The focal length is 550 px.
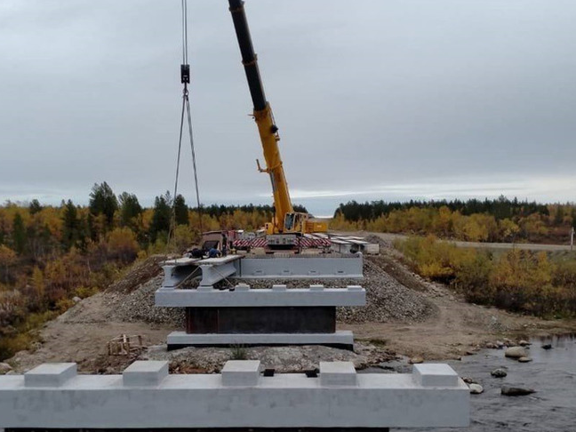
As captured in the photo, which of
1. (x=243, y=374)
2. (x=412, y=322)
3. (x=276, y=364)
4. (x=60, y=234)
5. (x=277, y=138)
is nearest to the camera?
(x=243, y=374)

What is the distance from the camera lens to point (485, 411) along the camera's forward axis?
694 inches

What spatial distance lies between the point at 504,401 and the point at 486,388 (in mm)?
1346

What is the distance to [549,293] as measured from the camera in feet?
130

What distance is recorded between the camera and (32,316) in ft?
111

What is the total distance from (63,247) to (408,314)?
156 feet

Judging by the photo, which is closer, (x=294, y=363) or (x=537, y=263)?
(x=294, y=363)

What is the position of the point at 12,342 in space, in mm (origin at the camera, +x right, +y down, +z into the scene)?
(-13698, 6288, 26819)

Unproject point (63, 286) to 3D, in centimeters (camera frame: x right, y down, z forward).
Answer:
(-1872, 589, 4515)

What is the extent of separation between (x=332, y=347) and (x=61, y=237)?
56465 millimetres

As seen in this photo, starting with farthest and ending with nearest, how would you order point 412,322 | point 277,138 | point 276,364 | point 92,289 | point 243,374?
point 92,289, point 412,322, point 277,138, point 276,364, point 243,374

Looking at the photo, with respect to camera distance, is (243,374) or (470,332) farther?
(470,332)

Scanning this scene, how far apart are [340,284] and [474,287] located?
15052 mm

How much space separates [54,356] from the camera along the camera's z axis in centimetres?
2528

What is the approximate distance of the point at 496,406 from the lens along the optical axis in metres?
18.0

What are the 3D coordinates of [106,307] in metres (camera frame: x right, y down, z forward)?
(-11.56, 5.79, 34.47)

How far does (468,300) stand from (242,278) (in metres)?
21.4

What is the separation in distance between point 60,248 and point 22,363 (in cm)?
4439

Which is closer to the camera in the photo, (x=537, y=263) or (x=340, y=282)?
(x=340, y=282)

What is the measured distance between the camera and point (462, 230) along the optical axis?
76.4 meters

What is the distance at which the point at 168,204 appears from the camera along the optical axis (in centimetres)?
7164

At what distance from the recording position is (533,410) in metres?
17.7

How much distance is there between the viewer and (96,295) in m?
37.9
